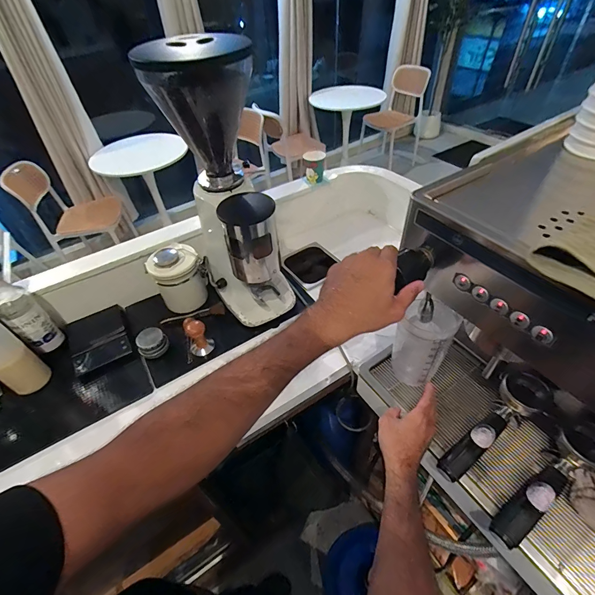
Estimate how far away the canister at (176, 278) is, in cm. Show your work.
Edges: (164, 247), (199, 309)
Physical span ≈ 19.2 cm
Apparent span = √((199 − 164)² + (309 − 247)²) = 71 px
Focal length ≈ 340 px
Depth = focal length × physical span / apparent span = 340 × 19.2 / 71 = 91.9 cm
